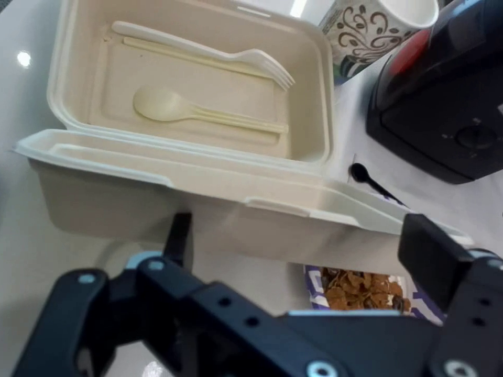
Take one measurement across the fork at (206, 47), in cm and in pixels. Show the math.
Actual size ≈ 14.9 cm
Edges: (143, 26), (291, 76)
Size in the image = √((291 − 143)² + (76 − 26)²) = 156 px
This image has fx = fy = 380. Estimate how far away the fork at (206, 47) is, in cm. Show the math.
Distance = focal length × actual size / size in the image = 380 × 14.9 / 156 = 36.3 cm
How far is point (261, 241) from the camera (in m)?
0.182
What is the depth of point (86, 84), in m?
0.316
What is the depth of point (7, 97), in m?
0.299
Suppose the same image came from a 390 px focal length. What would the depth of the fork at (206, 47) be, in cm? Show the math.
Distance = focal length × actual size / size in the image = 390 × 14.9 / 156 = 37.2 cm
